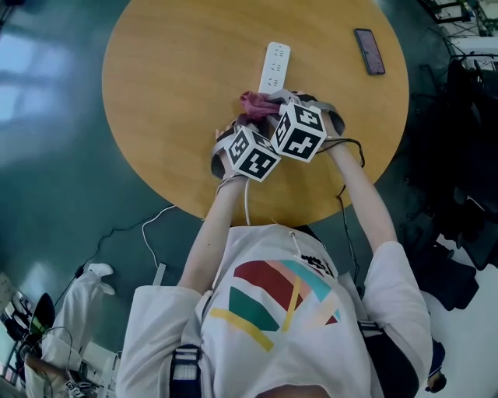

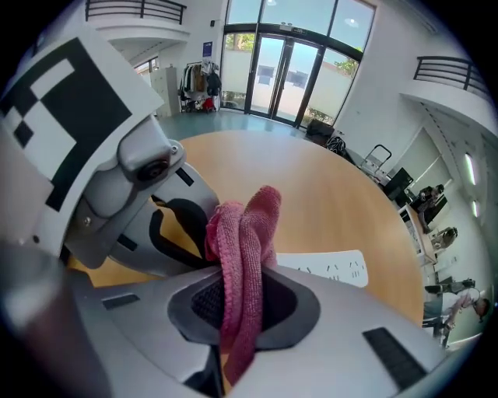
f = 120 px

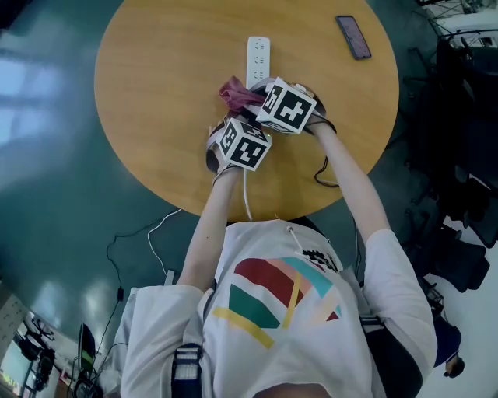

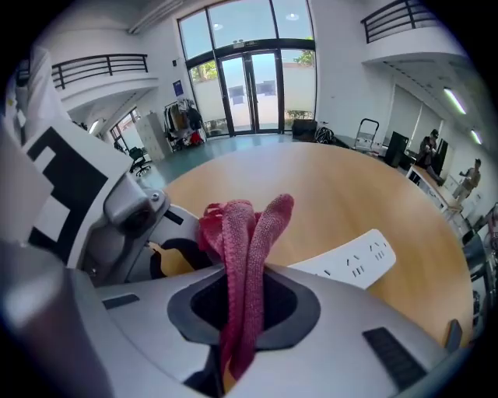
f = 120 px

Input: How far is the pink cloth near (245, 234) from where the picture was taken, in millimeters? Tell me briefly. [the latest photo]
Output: I'd estimate 96 mm.
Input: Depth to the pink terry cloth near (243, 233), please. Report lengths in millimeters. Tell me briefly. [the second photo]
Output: Roughly 95 mm.
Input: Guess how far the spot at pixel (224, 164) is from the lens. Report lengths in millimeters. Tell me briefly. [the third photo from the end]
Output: The camera is 251 mm from the spot at pixel (224, 164).
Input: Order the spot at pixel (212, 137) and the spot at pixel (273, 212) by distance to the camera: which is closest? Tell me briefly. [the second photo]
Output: The spot at pixel (273, 212), it seems.
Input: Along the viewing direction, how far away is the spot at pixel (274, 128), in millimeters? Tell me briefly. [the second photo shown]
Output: About 2649 mm from the camera.
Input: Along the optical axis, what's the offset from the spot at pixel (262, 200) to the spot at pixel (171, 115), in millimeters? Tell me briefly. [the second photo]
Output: The spot at pixel (171, 115) is farther by 2674 mm.
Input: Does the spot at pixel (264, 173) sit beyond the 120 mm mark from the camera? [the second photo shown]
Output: yes
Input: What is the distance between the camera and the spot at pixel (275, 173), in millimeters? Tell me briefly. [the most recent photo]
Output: 281 mm, roughly.
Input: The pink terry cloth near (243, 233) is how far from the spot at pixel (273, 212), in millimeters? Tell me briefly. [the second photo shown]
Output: It's about 32 mm.
